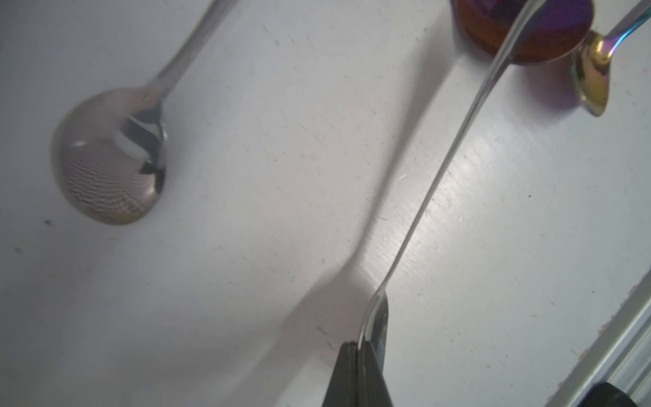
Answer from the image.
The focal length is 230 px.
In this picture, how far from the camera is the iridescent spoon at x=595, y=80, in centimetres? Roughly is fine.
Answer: 12 centimetres.
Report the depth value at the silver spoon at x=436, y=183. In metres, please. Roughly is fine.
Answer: 0.12 metres.
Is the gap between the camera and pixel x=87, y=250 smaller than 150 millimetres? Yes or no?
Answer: Yes.
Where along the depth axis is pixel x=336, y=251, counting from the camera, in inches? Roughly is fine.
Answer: 4 inches.
